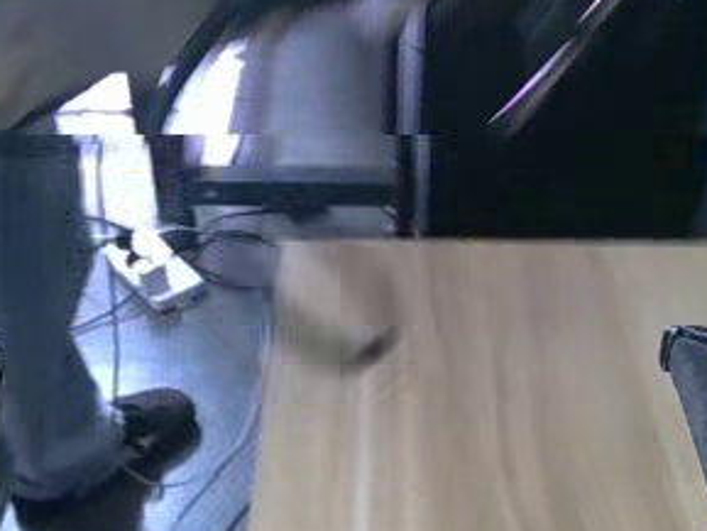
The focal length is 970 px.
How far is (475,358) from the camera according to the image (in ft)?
1.708

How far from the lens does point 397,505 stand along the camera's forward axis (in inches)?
17.00

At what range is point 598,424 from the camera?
1.568 ft

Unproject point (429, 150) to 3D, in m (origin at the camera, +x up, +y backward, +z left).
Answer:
(0.107, -0.916, -0.069)

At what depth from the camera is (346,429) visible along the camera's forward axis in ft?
1.563

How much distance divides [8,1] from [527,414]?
345 mm

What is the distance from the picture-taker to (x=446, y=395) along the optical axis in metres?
0.497

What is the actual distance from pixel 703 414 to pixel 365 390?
15.72 inches

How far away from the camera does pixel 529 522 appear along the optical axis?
0.424 metres

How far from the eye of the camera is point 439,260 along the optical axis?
1.968 ft

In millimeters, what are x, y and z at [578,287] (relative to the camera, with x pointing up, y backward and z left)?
(-13, -575, -128)

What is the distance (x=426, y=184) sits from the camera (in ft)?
3.075

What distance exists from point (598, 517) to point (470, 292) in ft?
0.574

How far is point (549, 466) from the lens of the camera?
0.454 m

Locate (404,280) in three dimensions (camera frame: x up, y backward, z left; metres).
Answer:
(-0.009, -0.582, -0.029)
